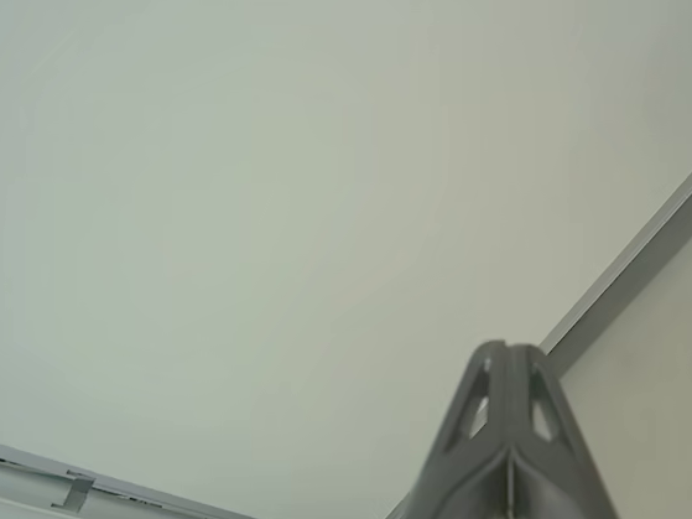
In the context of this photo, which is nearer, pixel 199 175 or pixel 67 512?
pixel 199 175

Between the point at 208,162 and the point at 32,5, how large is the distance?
0.607ft

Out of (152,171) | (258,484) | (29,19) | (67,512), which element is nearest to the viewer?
(29,19)

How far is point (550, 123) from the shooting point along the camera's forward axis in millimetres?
616

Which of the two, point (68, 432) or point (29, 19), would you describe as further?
point (68, 432)

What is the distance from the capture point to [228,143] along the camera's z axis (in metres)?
0.643

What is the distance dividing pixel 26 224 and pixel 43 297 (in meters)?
0.087

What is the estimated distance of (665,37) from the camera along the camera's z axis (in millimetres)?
567

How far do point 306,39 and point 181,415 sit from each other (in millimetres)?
488

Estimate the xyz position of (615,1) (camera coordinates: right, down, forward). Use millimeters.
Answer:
(256, -249, 556)

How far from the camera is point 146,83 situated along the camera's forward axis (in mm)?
618

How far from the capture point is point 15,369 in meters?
0.775

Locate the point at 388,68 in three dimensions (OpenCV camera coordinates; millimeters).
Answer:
(43, -182, 601)

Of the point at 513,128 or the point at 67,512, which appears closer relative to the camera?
the point at 513,128

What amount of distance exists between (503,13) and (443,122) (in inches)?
4.60

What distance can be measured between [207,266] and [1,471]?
38.0cm

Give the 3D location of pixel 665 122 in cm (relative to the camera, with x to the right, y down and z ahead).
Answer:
(34.0, -15.1, 60.6)

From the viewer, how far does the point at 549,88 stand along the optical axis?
1.963 ft

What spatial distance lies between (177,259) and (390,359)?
0.270 m

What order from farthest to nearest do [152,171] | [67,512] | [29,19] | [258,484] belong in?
[258,484] → [67,512] → [152,171] → [29,19]

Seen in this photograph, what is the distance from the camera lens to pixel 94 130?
2.102 feet

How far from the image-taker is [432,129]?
626 millimetres

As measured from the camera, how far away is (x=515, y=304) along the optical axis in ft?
2.374
